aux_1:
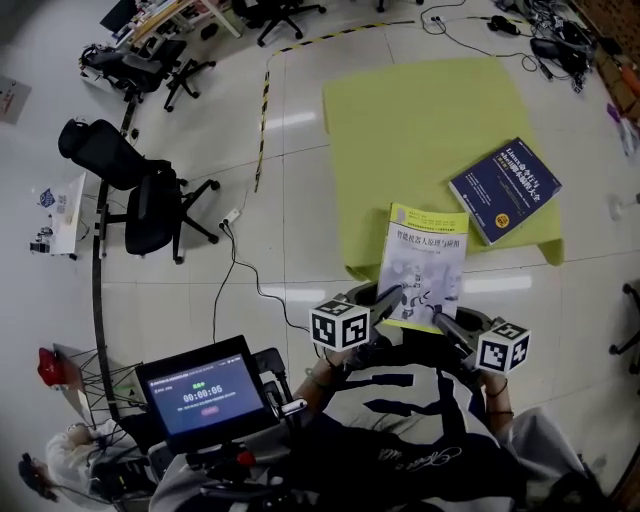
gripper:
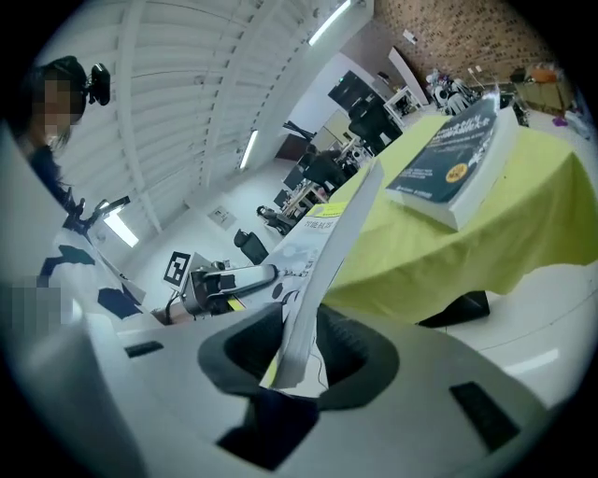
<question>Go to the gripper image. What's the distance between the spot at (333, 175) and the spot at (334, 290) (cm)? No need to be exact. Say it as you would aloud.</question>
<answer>Two hundred fourteen centimetres.</answer>
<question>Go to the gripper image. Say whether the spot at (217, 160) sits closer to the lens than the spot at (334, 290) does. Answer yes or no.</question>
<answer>No.</answer>
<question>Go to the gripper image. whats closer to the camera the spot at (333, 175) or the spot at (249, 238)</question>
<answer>The spot at (249, 238).</answer>
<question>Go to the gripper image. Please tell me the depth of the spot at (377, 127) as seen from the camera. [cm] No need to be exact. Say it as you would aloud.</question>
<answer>One hundred thirty-seven centimetres.</answer>
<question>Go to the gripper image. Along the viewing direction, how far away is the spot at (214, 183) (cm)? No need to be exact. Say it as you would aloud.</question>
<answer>Three hundred sixty centimetres.</answer>
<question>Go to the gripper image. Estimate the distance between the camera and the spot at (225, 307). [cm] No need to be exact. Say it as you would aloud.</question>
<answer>Eighteen centimetres.</answer>
